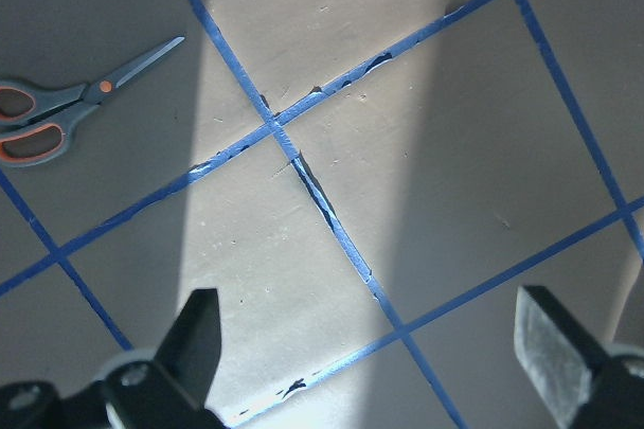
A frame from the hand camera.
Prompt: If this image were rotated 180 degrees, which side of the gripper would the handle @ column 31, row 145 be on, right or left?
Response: right

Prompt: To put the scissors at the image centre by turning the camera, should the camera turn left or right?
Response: left

